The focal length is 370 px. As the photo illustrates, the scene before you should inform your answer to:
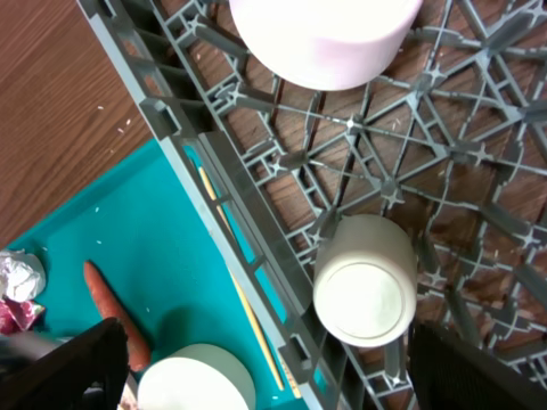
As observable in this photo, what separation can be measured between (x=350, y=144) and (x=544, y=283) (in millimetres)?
162

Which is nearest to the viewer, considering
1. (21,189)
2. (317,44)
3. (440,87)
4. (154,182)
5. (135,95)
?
(317,44)

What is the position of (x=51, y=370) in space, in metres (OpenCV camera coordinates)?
(-0.039, 0.029, 0.064)

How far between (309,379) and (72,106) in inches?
13.77

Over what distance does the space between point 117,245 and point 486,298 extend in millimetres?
352

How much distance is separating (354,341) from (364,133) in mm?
157

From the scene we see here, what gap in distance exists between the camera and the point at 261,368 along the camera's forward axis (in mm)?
368

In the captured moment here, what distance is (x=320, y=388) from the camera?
0.900 feet

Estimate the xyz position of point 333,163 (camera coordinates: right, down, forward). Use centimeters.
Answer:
(5.0, -3.5, 30.8)

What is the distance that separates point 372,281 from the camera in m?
0.21

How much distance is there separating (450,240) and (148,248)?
0.28 m

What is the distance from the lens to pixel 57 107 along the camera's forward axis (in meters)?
0.39

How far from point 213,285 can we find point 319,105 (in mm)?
200

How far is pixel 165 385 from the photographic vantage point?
0.35 metres

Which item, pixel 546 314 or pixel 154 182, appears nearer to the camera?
pixel 546 314

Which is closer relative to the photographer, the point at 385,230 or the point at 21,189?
the point at 385,230

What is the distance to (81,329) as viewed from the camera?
0.43 m

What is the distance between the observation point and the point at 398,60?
278 millimetres

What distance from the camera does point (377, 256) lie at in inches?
8.13

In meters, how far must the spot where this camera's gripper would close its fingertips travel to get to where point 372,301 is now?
0.13

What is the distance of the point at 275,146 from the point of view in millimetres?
314

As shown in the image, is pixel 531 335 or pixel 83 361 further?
pixel 531 335

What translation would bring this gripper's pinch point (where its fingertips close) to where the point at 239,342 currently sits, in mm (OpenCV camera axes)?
(-32, 103, 275)

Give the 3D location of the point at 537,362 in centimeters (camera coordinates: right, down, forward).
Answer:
(20.5, 12.3, 28.8)

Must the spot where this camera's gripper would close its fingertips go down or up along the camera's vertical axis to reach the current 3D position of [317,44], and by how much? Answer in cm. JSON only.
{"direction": "up", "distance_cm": 12.6}

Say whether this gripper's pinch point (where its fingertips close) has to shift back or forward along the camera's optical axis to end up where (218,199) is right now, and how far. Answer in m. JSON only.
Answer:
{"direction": "forward", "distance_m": 0.164}

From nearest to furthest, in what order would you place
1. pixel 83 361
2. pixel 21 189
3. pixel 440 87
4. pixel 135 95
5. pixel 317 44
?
1. pixel 83 361
2. pixel 317 44
3. pixel 135 95
4. pixel 440 87
5. pixel 21 189
